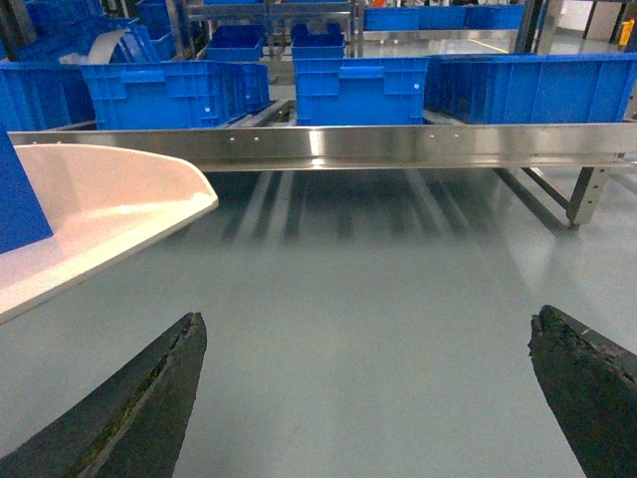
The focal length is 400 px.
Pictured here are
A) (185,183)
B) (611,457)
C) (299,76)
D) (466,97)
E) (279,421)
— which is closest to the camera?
(611,457)

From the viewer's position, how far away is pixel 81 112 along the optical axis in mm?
1163

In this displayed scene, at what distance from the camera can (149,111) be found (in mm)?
1013

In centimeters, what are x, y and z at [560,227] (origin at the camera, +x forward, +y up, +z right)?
(131.5, 6.9, 77.7)

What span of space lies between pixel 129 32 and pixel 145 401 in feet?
5.94

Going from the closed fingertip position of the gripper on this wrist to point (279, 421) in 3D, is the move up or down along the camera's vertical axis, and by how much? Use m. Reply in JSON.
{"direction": "down", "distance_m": 0.302}

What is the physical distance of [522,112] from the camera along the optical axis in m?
0.99

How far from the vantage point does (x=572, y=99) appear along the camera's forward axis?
98.5 cm

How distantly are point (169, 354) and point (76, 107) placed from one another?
1336 millimetres

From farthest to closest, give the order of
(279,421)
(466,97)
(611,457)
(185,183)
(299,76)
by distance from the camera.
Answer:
(466,97) > (299,76) > (279,421) > (185,183) > (611,457)

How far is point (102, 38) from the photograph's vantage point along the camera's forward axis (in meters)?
1.35

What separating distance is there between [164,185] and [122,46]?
4.931 feet

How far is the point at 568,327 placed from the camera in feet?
0.30

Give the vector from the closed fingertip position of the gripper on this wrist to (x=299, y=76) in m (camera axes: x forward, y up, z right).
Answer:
(0.815, 0.420, -0.071)

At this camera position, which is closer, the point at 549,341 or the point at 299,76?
the point at 549,341

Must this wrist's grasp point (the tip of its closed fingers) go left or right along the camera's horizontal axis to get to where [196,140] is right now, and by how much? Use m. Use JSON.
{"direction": "left", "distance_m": 0.307}

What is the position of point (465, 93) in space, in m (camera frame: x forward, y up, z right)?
(1.091, 0.427, 0.382)

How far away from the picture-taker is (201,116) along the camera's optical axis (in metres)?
1.01

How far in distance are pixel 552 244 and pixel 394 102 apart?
699 mm

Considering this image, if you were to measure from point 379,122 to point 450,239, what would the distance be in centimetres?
47.5

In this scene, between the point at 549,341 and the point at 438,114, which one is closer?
the point at 549,341

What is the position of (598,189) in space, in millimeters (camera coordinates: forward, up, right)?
(1224, 181, 841)

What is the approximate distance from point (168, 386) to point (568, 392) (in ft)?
0.27

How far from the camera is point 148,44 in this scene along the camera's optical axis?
158.7 cm

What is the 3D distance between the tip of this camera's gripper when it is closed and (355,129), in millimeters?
860

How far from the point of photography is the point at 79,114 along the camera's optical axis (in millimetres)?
1156

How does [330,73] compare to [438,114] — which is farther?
[438,114]
